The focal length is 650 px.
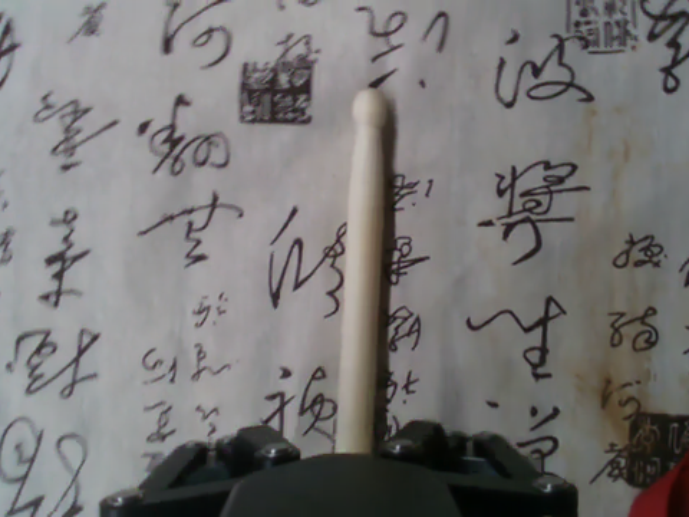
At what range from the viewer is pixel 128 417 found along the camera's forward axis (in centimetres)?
28.6

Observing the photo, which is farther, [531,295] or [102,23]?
[102,23]

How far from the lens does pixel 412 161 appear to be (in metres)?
0.275

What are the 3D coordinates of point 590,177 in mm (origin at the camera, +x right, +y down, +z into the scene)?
(101, -33, 267)

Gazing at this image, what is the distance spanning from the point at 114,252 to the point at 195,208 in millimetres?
41

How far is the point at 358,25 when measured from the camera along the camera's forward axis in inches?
10.91

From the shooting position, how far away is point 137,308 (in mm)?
287

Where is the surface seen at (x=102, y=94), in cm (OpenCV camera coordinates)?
(-10.7, -7.3, 29.0)

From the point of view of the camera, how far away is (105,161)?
0.944 feet

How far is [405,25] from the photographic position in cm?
27.5

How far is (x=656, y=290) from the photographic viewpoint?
0.861 feet

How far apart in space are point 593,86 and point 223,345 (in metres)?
0.190

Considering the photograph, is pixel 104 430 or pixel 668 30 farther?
pixel 104 430

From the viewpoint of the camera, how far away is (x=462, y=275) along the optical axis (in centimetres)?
27.2

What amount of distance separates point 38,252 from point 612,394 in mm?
254

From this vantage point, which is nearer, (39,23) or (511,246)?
(511,246)

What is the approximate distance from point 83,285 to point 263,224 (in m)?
0.085

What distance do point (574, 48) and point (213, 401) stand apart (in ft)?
0.700

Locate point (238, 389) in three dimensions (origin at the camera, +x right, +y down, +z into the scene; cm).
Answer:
(-4.5, 5.7, 28.1)

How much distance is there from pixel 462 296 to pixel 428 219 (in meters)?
0.036

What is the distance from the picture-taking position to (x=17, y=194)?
0.293 metres
